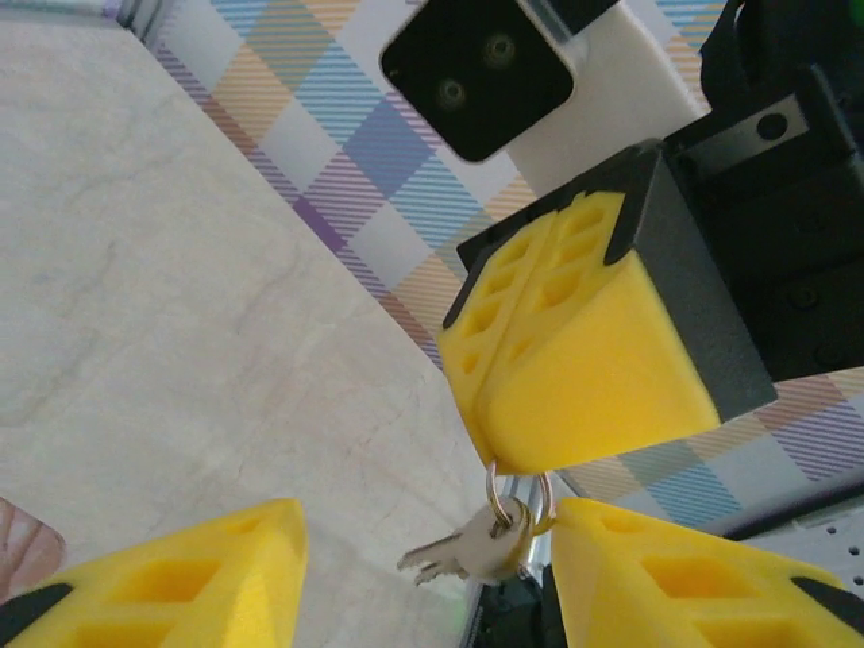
Q: What's the planar correction from the current tool axis to the metal key at (488, 550)? Use mm.
A: 10 to the right and 1 down
Q: Depth reading at the metal key at (488, 550)? Use mm.
A: 89
